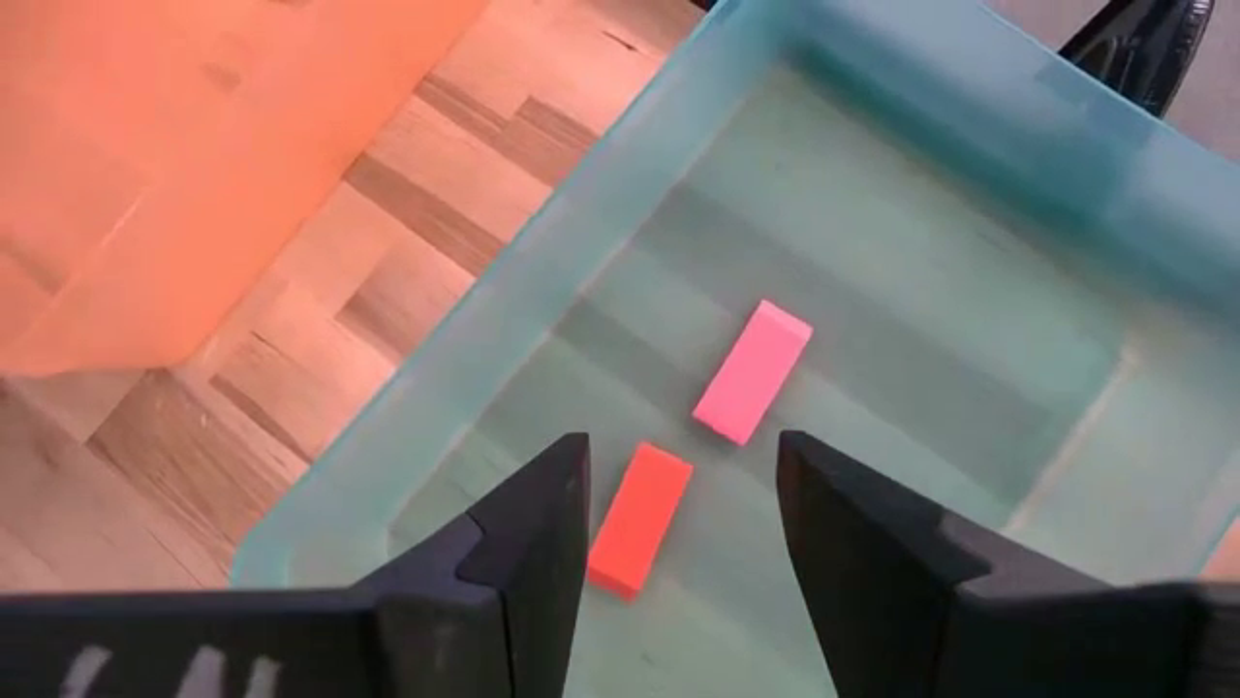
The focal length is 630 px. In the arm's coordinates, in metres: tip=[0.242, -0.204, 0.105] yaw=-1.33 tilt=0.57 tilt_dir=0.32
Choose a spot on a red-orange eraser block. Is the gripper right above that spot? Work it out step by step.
Red-orange eraser block: at (655, 475)
Going straight down, the gripper lands at: (680, 470)
Offset right in the picture ≈ -0.009 m
Offset up in the picture ≈ -0.002 m
Picture right, in the arm's axes = (cos(yaw), sin(yaw)) = (cos(-1.33), sin(-1.33)) = (0.238, -0.971)
Picture up, in the arm's axes = (-sin(yaw), cos(yaw)) = (0.971, 0.238)
Move = offset right × picture right + offset up × picture up = -0.009 × (0.238, -0.971) + (-0.002) × (0.971, 0.238) = (-0.004, 0.008) m
Target = tip + move = (0.242, -0.204) + (-0.004, 0.008) = (0.238, -0.196) m
Length of the move = √((-0.004)² + 0.008²) = 0.009 m
Lined up (within 0.02 m)? 0.009 < 0.02, so yes
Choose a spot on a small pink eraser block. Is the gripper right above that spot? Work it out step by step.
Small pink eraser block: at (764, 355)
Going straight down, the gripper lands at: (680, 470)
Offset right in the picture ≈ 0.029 m
Offset up in the picture ≈ 0.040 m
Picture right, in the arm's axes = (cos(yaw), sin(yaw)) = (cos(-1.33), sin(-1.33)) = (0.238, -0.971)
Picture up, in the arm's axes = (-sin(yaw), cos(yaw)) = (0.971, 0.238)
Move = offset right × picture right + offset up × picture up = 0.029 × (0.238, -0.971) + 0.040 × (0.971, 0.238) = (0.046, -0.019) m
Target = tip + move = (0.242, -0.204) + (0.046, -0.019) = (0.288, -0.223) m
Length of the move = √(0.046² + (-0.019)²) = 0.050 m
Lined up (within 0.02 m)? 0.050 ≥ 0.02, so no
